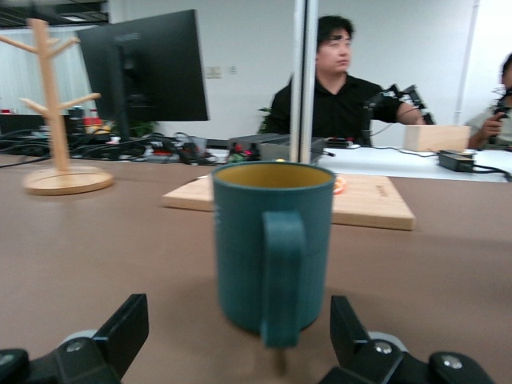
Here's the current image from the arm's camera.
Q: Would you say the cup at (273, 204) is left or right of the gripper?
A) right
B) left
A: A
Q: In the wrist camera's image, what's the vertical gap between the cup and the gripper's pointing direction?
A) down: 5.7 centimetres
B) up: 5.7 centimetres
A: B
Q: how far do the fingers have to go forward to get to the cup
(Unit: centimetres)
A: 0.6 centimetres.
